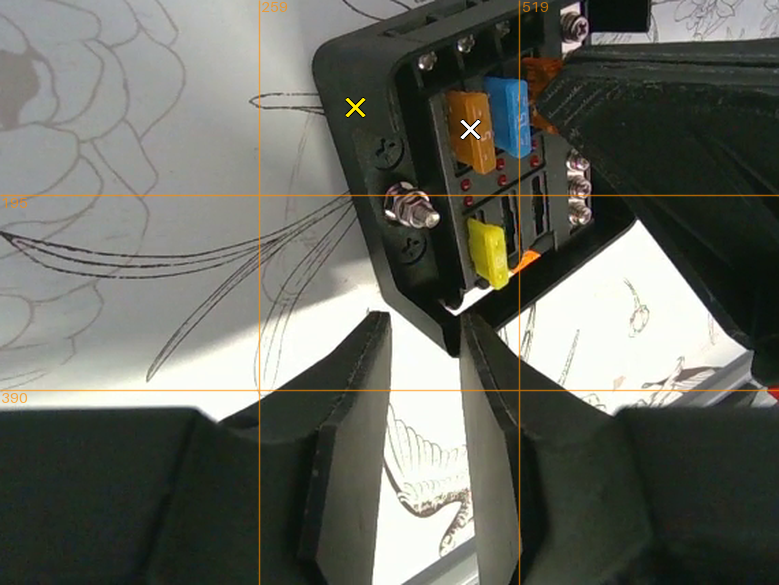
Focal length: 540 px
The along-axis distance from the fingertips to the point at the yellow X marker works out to 1.9cm.
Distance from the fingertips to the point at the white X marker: 5.7cm.
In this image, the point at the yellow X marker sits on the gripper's left.
